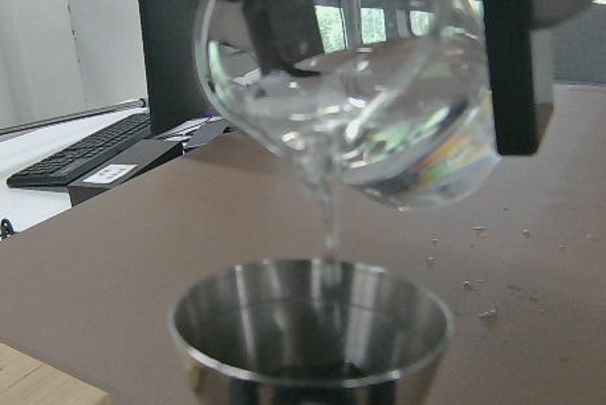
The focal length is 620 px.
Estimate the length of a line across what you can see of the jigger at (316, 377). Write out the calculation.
Real size ≈ 3.8 cm
Edges: (190, 377), (431, 377)
Size in the image = 431 - 190 = 241 px
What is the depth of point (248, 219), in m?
0.666
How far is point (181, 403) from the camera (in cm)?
40.3
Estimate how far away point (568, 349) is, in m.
0.421
